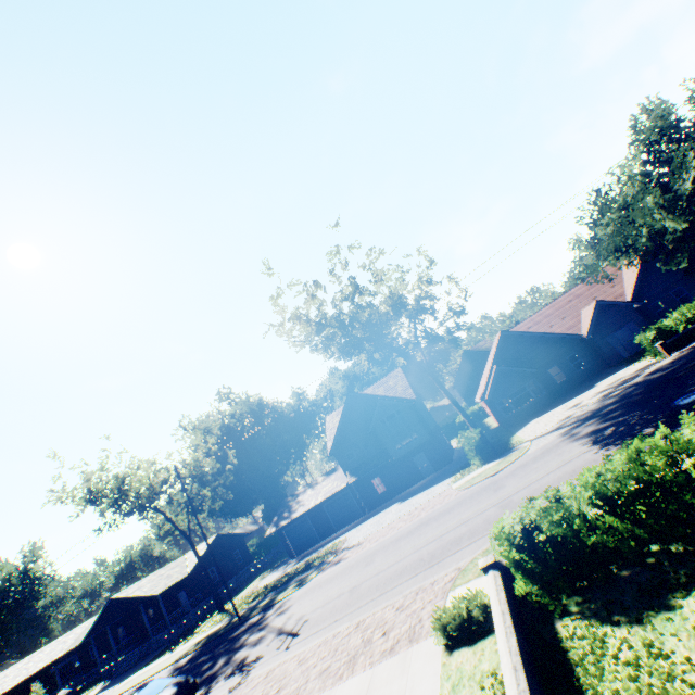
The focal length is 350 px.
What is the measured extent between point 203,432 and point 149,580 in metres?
23.4

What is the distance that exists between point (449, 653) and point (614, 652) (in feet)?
12.6

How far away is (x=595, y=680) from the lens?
18.2 feet

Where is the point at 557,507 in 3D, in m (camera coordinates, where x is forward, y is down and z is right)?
(7.68, 3.54, 4.65)

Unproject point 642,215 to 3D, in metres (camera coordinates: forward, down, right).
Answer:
(24.94, -9.47, 21.16)

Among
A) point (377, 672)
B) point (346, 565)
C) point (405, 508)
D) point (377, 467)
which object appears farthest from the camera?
point (377, 467)

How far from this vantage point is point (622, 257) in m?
27.5

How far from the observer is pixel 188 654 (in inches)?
960

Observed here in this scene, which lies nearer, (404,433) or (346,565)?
(346,565)

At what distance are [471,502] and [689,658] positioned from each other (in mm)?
13535

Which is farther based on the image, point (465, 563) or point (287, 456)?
point (287, 456)

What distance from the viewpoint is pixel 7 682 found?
43.4 meters

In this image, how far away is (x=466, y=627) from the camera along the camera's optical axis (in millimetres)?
8453

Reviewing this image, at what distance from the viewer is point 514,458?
20562 mm

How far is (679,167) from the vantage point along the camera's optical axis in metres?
22.9

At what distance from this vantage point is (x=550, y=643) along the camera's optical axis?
6.64 meters

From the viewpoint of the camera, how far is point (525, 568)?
297 inches

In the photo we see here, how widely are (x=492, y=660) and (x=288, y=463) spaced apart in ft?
213

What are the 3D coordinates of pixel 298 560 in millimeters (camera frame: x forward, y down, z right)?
(33688, 20686, -4790)

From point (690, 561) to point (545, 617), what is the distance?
116 inches

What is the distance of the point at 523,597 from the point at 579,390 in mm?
25403

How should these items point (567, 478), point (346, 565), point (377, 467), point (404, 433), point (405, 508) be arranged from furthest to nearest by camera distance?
point (404, 433) → point (377, 467) → point (405, 508) → point (346, 565) → point (567, 478)

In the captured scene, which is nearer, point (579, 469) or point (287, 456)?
point (579, 469)
